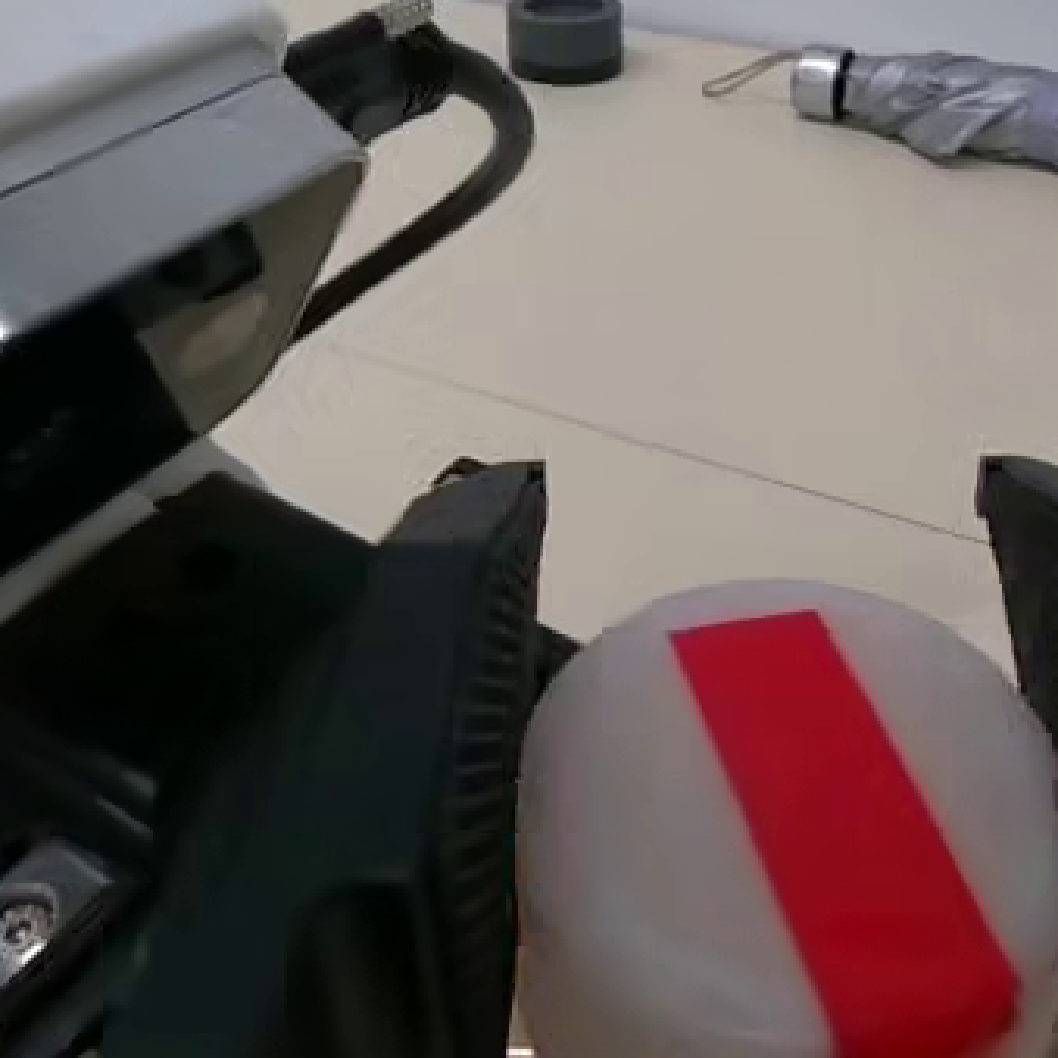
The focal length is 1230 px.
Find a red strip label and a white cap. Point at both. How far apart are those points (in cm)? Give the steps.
Red strip label: at (912, 975), depth ≈ 7.1 cm
White cap: at (800, 859), depth ≈ 7.7 cm
Offset across the image ≈ 0.7 cm
Depth offset = 7.7 − 7.1 = 0.6 cm
Straight-line distance = √(offset across the image² + depth offset²) = √(0.7² + 0.6²) = 0.9 cm
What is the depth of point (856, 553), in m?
0.348
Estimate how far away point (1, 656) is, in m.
0.119
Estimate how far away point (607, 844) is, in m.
0.079
